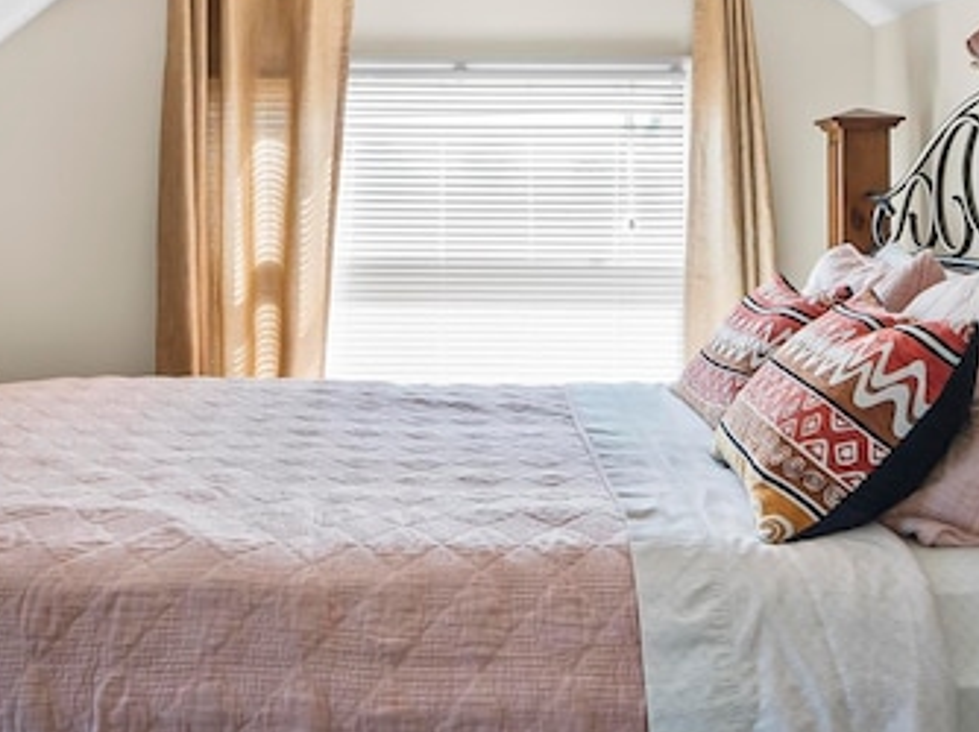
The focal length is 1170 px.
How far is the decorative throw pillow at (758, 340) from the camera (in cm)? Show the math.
Opposite edges: (706, 425), (846, 287)
Physical span ≈ 39.3 cm
Span in pixels = √((846 - 706)² + (425 - 287)²) = 197 px
Distance from the camera = focal length · physical span / span in pixels = 1170 · 39.3 / 197 = 233.4 cm
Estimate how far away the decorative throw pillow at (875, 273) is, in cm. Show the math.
Opposite edges: (811, 270), (941, 281)
Physical span ≈ 26.8 cm
Span in pixels = √((941 - 811)² + (281 - 270)²) = 130 px
Distance from the camera = focal length · physical span / span in pixels = 1170 · 26.8 / 130 = 241.2 cm
